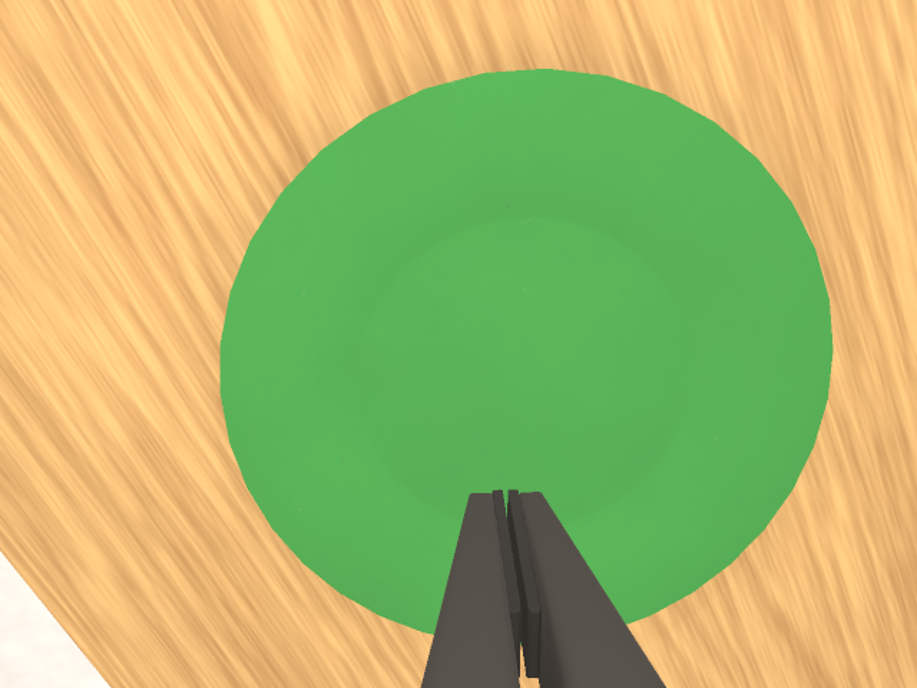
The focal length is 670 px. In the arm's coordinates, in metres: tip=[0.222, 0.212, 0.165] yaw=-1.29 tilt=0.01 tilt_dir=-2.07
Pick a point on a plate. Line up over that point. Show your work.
Plate: pixel (526, 340)
Going straight down, the gripper lands at: (475, 341)
Error right in the image ≈ 0.018 m
Error up in the image ≈ 0.000 m
Image right, in the arm's axes = (cos(yaw), sin(yaw)) = (cos(-1.29), sin(-1.29)) = (0.277, -0.961)
Image up, in the arm's axes = (-sin(yaw), cos(yaw)) = (0.961, 0.277)
Move = error right · image right + error up · image up = 0.018 · (0.277, -0.961) + 0.000 · (0.961, 0.277) = (0.005, -0.017) m
Goal = tip + move = (0.222, 0.212) + (0.005, -0.017) = (0.227, 0.195) m
Length of the move = √(0.005² + (-0.017)²) = 0.018 m
Already lined up (within 0.02 m)? 0.018 < 0.02, so yes
